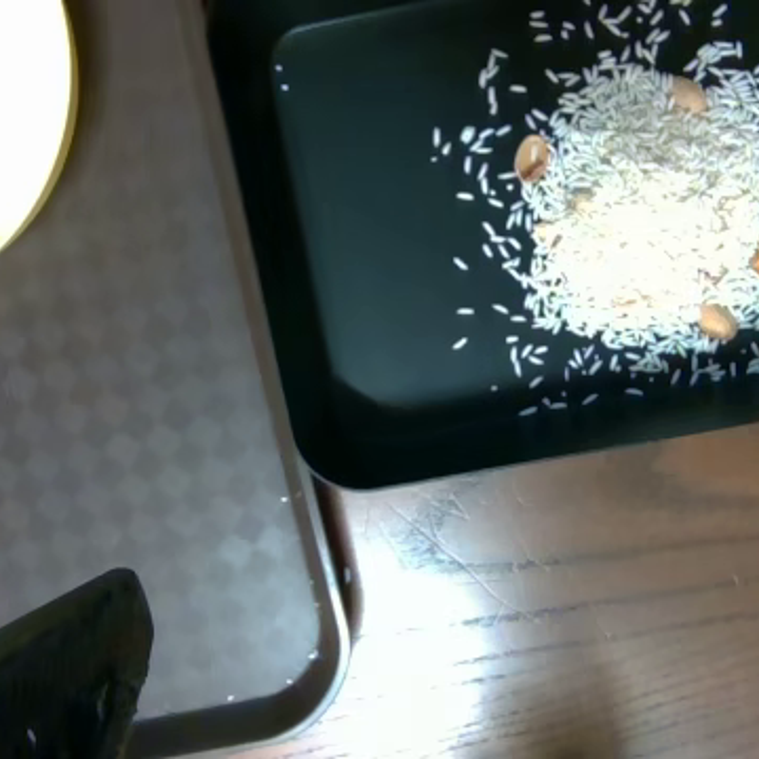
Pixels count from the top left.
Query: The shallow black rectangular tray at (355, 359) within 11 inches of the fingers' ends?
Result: Yes.
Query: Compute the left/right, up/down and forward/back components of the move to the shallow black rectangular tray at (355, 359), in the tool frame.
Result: Left by 1.9 inches, down by 1.5 inches, forward by 7.3 inches.
